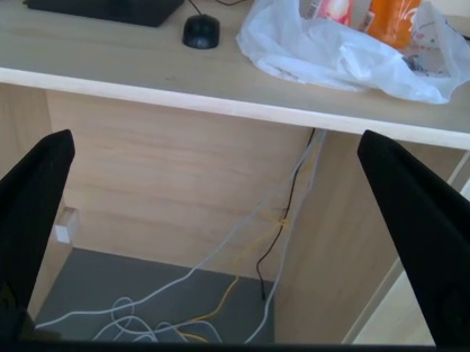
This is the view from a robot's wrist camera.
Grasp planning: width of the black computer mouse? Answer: 5.1 cm
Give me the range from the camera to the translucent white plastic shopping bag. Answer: 42.7 cm
